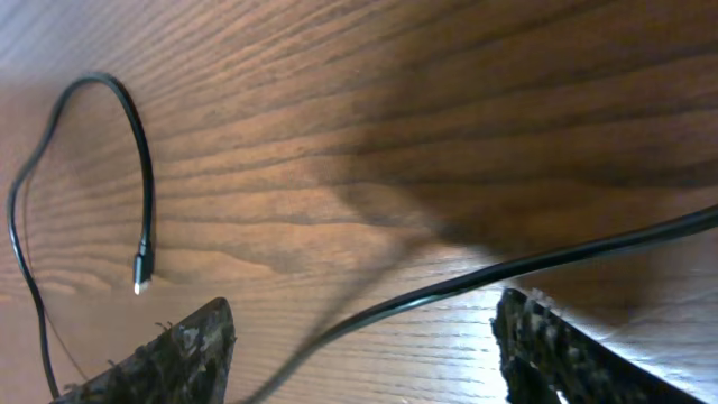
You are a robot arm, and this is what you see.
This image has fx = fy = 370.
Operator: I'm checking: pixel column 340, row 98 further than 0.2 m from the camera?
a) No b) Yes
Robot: a
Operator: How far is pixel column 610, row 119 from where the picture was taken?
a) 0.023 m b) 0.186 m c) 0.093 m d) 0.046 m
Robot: c
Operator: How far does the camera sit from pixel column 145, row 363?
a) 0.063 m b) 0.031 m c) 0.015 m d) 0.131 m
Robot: a
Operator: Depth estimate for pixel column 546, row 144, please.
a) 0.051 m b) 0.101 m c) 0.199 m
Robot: b
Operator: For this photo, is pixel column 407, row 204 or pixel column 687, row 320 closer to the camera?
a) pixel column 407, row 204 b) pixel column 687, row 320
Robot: b
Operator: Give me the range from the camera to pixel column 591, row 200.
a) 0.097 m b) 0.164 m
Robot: a
